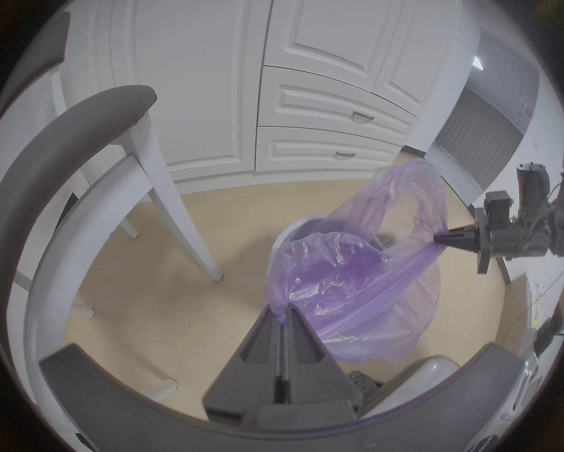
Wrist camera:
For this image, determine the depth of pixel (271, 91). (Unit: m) Roughly 0.346 m from the viewpoint.
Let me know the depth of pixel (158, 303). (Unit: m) 0.330 m or so.
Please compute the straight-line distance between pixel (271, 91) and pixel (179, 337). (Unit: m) Looks like 0.717 m.
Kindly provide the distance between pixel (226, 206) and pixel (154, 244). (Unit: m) About 0.296 m.
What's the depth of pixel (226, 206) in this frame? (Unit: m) Roughly 0.563 m.
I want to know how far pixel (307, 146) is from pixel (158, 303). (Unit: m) 0.726 m
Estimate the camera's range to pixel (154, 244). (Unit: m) Around 0.427 m.
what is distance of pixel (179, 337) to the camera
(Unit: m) 0.296 m from the camera.
